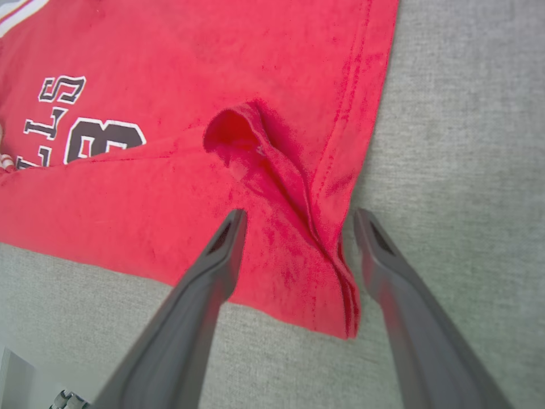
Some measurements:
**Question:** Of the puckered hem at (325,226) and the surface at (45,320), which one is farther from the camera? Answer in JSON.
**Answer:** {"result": "surface at (45,320)"}

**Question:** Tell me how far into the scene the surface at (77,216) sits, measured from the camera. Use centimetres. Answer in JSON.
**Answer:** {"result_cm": 19.9}

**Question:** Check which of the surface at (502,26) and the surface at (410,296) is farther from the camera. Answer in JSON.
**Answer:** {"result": "surface at (502,26)"}

